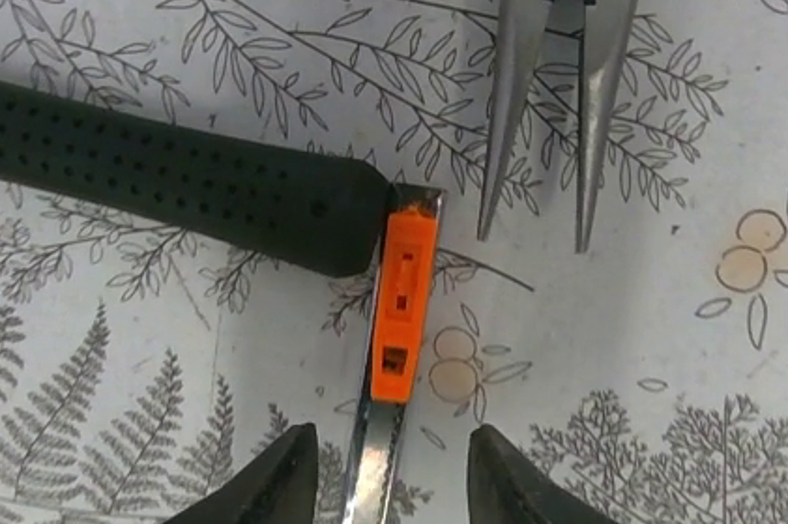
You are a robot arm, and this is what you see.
(1) A box must be placed so both the black-handled hammer at (109, 169) and the pliers at (603, 68) are to its left in the image. Which one should it sit just beside, the pliers at (603, 68) or the black-handled hammer at (109, 169)? Answer in JSON.
Solution: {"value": "the pliers"}
(2) If I want a cropped picture showing the black-handled hammer at (109, 169) without the pliers at (603, 68), should I cut from the right or left side? Answer in JSON.
Solution: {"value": "right"}
(3) Treating the image as a 2D array with row 0 at the bottom, is the black-handled hammer at (109, 169) in a lower-numbered row than the orange slider at (399, 311)? Answer in JSON.
Solution: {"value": "no"}
